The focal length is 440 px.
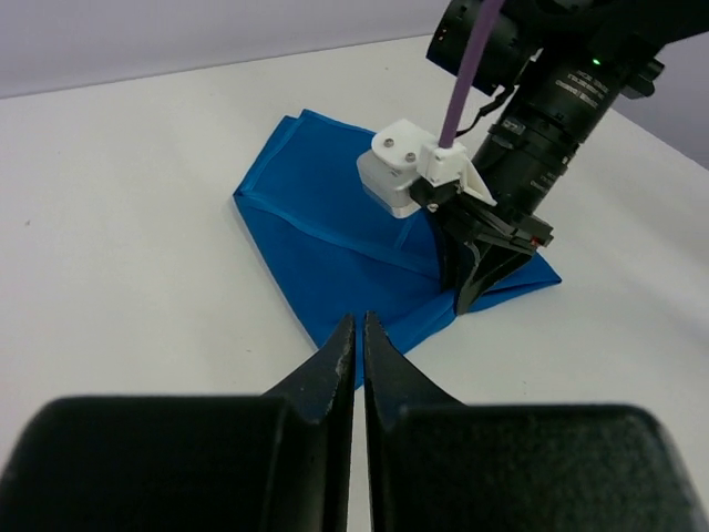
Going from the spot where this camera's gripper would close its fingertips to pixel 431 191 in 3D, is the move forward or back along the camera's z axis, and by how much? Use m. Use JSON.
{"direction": "forward", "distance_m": 0.085}

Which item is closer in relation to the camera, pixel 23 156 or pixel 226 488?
pixel 226 488

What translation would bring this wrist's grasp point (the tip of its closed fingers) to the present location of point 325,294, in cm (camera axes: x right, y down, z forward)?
(-2.8, 0.3, 21.4)

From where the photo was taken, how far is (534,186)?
0.286 m

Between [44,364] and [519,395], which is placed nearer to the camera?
[44,364]

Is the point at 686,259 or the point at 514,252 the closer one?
the point at 514,252

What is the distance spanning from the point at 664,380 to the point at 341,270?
293mm

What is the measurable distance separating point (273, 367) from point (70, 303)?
0.163m

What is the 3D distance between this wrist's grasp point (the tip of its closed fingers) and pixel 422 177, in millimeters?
114

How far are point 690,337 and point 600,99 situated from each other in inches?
10.82

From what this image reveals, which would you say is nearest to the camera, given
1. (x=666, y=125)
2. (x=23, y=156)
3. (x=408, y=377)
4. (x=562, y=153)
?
(x=408, y=377)

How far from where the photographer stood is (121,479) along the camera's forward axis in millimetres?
32

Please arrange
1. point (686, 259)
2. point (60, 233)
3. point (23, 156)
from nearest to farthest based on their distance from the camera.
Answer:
point (60, 233) → point (23, 156) → point (686, 259)

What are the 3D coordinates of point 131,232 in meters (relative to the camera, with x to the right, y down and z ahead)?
(-0.201, -0.032, 0.378)

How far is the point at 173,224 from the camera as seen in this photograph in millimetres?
391

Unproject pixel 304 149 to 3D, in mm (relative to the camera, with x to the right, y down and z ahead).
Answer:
(-63, -132, 483)

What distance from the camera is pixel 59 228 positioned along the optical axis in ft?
1.210

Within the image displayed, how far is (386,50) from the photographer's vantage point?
68.1 centimetres

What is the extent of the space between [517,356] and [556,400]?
44mm

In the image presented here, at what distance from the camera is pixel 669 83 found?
0.657 metres

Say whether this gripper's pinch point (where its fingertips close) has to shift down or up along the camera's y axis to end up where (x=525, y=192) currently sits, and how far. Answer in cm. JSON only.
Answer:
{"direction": "up", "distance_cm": 6.9}

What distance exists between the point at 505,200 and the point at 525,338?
145 mm

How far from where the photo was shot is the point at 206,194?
0.422 m

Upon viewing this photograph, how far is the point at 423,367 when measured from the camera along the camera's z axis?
1.117 ft

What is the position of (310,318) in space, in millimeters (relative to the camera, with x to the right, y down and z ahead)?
(-40, 40, 347)

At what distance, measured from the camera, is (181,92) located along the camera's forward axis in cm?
52.3

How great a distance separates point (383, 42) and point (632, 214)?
0.452m
